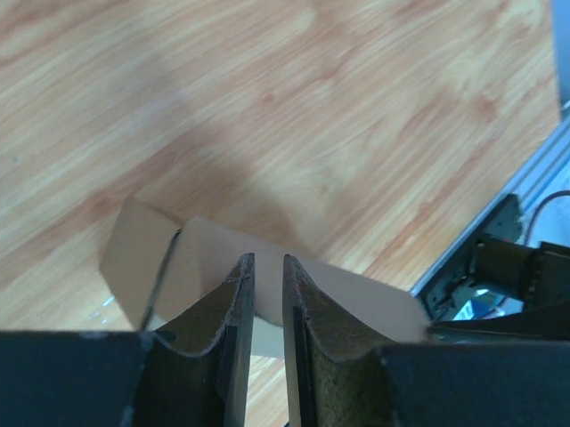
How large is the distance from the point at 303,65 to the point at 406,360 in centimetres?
28.8

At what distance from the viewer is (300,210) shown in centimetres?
31.7

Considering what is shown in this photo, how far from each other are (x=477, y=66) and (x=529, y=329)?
323 mm

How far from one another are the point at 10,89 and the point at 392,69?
289 millimetres

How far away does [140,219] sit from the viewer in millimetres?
216

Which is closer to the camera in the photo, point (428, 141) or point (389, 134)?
point (389, 134)

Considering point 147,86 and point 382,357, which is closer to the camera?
point 382,357

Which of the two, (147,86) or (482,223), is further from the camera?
(482,223)

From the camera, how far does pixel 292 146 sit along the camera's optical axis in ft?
0.98

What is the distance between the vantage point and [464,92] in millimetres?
413

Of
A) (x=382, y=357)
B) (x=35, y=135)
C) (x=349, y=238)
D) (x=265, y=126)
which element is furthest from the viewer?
(x=349, y=238)

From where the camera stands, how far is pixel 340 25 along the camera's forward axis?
30.4 cm

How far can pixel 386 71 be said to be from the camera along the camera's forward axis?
0.34 meters

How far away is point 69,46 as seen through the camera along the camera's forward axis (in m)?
0.20

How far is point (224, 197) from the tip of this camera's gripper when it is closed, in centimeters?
13.5

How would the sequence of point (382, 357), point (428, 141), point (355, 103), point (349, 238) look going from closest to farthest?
point (382, 357), point (355, 103), point (349, 238), point (428, 141)

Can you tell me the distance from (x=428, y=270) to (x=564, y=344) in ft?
1.41

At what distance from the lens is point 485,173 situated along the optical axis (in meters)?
0.47

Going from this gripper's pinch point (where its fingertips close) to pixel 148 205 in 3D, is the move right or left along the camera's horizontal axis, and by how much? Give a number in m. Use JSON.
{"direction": "left", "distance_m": 0.081}

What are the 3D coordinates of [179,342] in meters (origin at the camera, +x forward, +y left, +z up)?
(0.068, 0.019, -0.023)

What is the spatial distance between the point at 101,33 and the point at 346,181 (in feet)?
0.71

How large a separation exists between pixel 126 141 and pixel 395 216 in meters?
0.26

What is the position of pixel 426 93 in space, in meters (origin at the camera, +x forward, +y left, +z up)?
(0.378, -0.137, 0.116)

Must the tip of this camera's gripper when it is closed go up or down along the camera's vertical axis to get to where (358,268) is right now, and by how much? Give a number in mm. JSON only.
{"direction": "down", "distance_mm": 34}

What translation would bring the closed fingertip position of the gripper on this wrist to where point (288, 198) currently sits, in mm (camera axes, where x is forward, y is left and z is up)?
(159, -9, 30)

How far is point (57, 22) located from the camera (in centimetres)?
19.8

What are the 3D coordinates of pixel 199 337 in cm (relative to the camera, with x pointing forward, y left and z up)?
(7.2, 1.6, -2.3)
